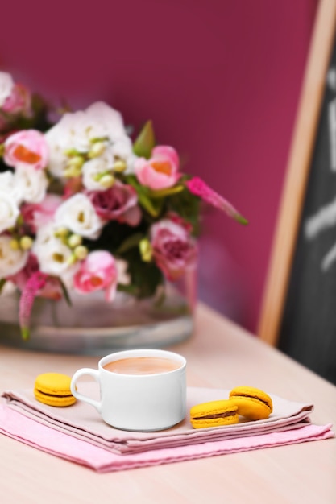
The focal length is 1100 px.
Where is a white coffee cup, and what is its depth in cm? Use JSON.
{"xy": [138, 389], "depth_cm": 97.5}
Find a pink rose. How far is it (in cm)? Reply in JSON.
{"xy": [172, 249], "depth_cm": 126.3}
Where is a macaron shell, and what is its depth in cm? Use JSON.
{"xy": [214, 422], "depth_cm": 99.7}
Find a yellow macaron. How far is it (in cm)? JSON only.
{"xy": [213, 414], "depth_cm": 99.6}
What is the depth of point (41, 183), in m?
1.219
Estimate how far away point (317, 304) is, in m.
1.368
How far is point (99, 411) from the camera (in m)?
1.006
